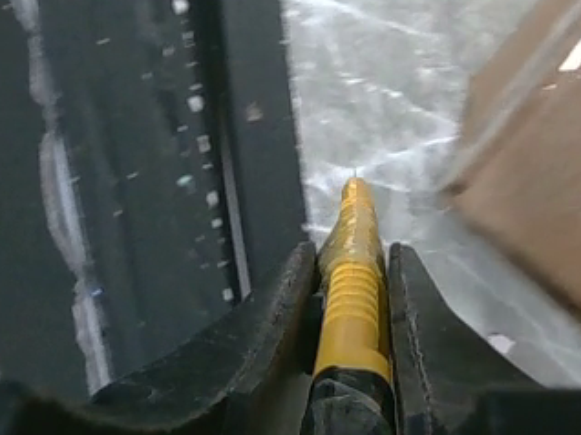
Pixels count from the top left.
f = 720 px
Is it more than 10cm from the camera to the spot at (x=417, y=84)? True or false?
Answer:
True.
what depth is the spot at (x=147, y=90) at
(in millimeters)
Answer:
Approximately 292mm.
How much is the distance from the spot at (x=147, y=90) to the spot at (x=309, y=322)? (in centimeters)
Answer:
Close to 19.7cm.
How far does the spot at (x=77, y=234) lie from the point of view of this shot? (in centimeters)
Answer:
Maybe 31.5cm.
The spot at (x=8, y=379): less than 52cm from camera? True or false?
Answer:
True.
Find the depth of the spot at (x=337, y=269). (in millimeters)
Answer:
It's 131mm away.
